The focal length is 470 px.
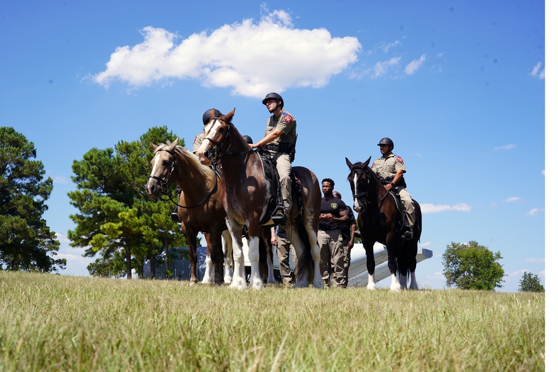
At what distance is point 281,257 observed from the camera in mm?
13273

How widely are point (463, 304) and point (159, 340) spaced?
13.9 ft

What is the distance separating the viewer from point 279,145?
975 centimetres

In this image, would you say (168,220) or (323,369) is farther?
(168,220)

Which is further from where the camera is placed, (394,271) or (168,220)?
(168,220)

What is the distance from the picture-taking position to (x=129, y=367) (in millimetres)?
1992

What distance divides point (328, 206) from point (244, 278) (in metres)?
4.75

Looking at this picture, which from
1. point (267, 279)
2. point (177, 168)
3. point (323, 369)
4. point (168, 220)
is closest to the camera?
point (323, 369)

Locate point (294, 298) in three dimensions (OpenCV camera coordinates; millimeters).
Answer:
(187, 1364, 5730)

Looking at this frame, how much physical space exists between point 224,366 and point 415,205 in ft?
34.4

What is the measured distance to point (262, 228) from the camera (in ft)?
36.6

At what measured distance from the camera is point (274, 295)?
240 inches

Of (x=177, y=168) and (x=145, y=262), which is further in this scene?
(x=145, y=262)

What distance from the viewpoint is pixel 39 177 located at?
40375 millimetres

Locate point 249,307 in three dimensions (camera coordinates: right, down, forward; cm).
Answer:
(-28, 116, 450)

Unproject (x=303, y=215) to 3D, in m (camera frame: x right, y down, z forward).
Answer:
(0.52, 0.62, 10.10)

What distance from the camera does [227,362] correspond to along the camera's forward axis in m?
2.24

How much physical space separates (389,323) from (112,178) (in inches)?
1408

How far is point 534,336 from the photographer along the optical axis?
309cm

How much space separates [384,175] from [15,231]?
1335 inches

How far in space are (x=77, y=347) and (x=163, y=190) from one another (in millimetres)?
7441

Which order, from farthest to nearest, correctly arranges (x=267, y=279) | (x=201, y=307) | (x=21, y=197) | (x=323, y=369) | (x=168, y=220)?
(x=21, y=197) > (x=168, y=220) > (x=267, y=279) > (x=201, y=307) > (x=323, y=369)

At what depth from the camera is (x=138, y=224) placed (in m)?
32.8
